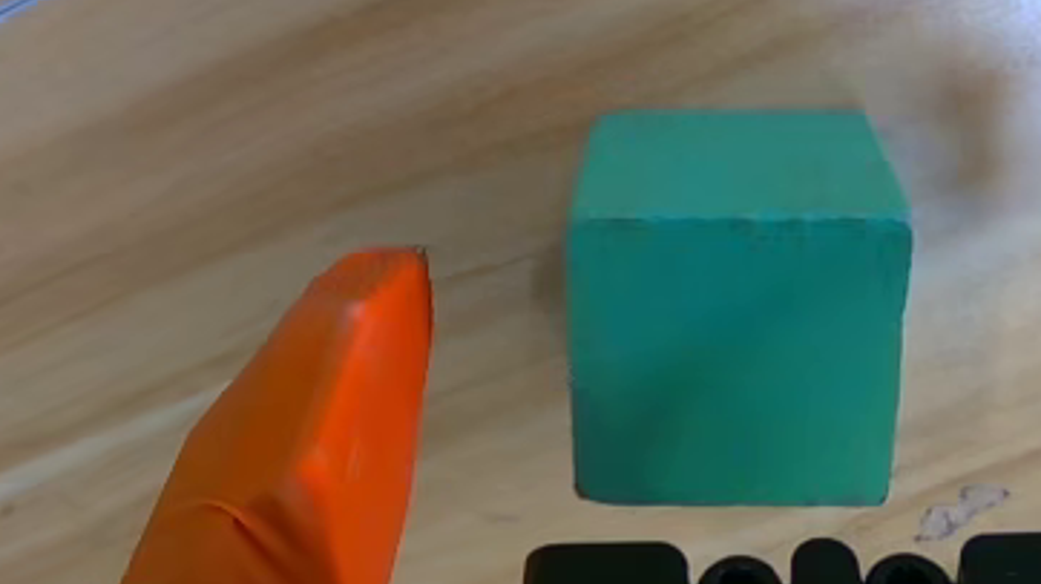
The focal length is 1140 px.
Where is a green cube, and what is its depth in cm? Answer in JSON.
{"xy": [734, 237], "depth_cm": 13.0}
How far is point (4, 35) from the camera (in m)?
0.163
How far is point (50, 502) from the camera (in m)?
0.195
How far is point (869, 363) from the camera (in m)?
0.137
